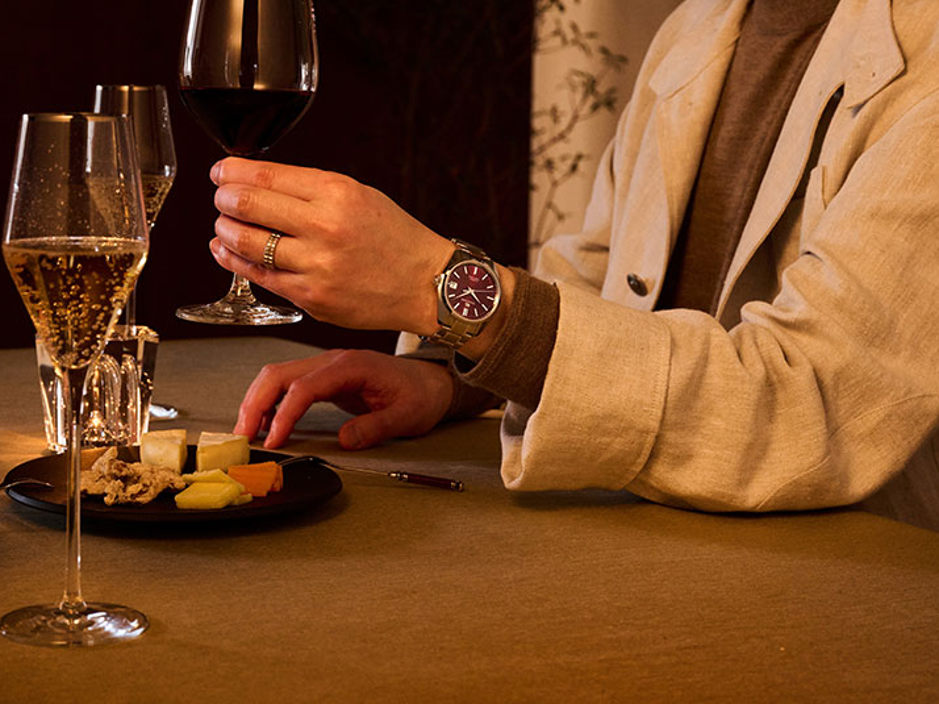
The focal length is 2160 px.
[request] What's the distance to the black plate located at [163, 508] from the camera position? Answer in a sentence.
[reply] In this image, the depth of the black plate located at [163, 508] is roughly 111.7 centimetres.
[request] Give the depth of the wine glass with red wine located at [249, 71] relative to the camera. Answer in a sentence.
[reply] Looking through the camera, the wine glass with red wine located at [249, 71] is about 118.5 centimetres away.
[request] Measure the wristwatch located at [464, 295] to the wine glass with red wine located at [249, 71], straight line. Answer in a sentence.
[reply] The distance of the wristwatch located at [464, 295] from the wine glass with red wine located at [249, 71] is about 17.1 centimetres.
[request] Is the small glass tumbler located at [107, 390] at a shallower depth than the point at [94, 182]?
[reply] No.
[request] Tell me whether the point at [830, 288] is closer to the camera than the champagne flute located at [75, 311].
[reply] No.
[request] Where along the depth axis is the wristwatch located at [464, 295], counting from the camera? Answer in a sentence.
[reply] From where the picture was taken, the wristwatch located at [464, 295] is about 119.8 centimetres away.
